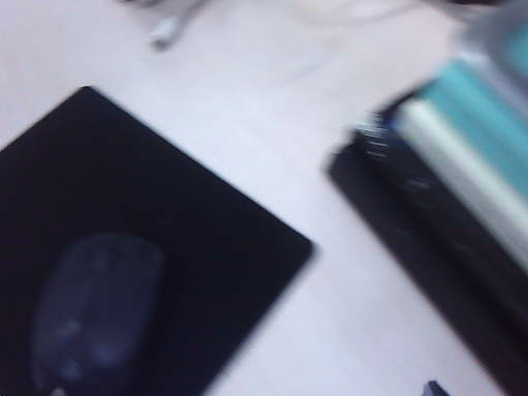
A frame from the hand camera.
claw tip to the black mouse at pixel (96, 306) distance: 7.1 inches
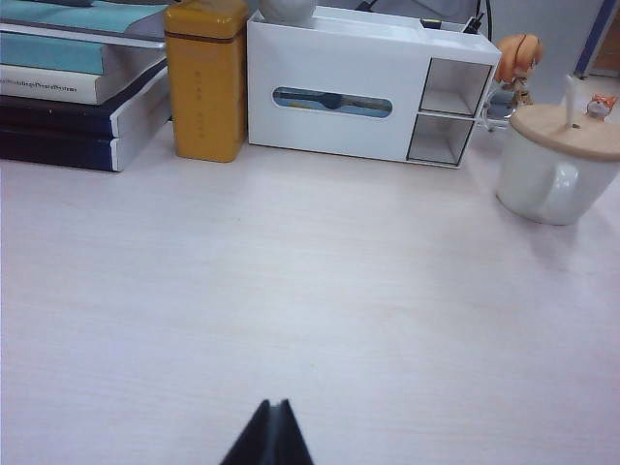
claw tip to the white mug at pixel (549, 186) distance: 13.7 inches
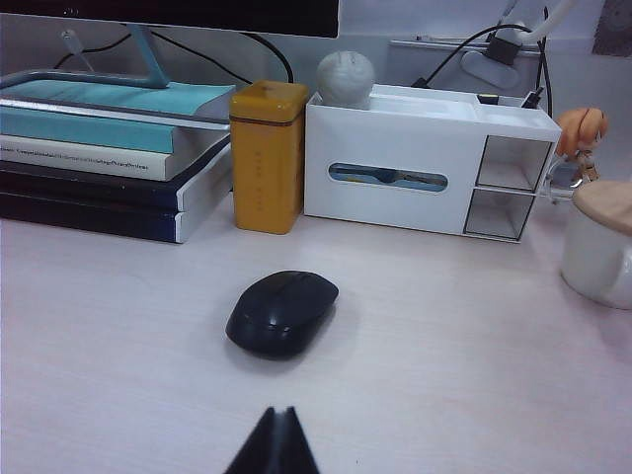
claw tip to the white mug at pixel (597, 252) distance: 13.9 inches
